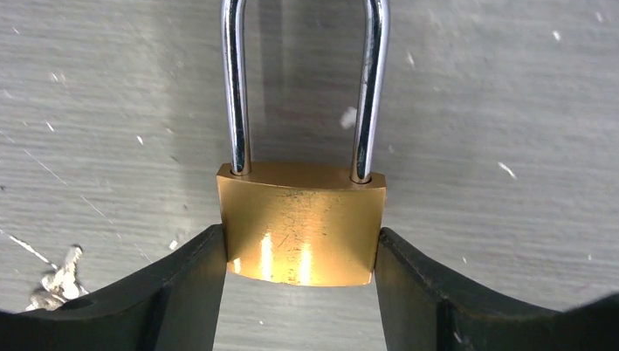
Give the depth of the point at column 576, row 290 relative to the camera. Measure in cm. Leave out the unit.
18.7

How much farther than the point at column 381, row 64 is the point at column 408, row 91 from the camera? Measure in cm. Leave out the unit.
2.2

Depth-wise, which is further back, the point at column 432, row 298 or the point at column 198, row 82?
point at column 198, row 82

